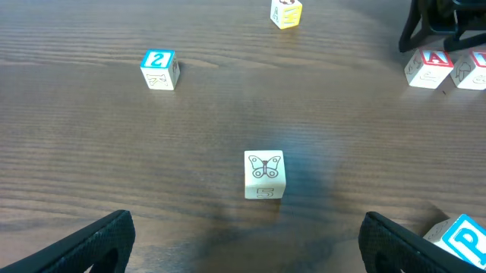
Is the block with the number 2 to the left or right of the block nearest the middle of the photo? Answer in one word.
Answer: Left
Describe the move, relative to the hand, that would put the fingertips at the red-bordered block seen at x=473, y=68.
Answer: Go 23.8 centimetres right, 2.4 centimetres up and 18.9 centimetres forward.
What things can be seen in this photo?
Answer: Several small printed blocks on a brown wooden surface, a black object at the top right, and two dark gripper fingers at the bottom.
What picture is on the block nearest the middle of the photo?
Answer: A black butterfly outline
